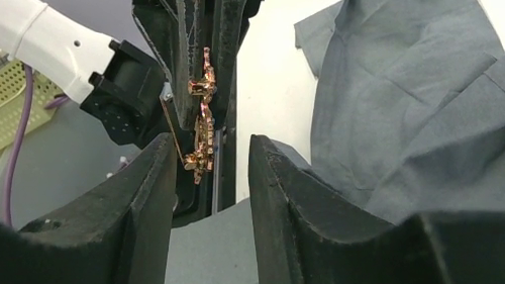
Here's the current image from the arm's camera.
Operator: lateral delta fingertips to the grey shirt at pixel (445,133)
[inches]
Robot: 6.1 in to the right
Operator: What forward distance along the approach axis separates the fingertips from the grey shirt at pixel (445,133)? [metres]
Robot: 0.084 m
